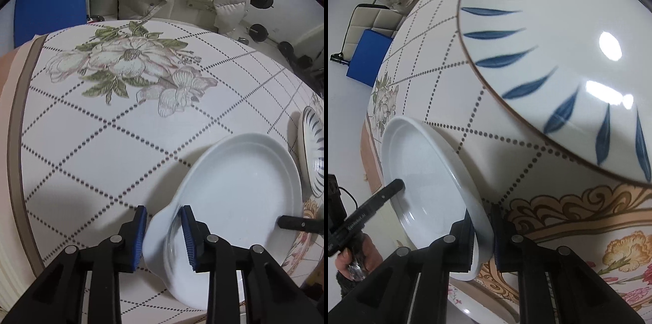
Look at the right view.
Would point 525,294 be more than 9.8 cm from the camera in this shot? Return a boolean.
False

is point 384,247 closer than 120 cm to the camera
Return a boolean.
True

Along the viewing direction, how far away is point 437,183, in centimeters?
14.2 cm.

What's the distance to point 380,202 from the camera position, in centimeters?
16.5 cm.

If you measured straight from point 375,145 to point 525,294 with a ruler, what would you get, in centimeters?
41.7 cm.

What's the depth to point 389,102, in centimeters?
19.7 cm.

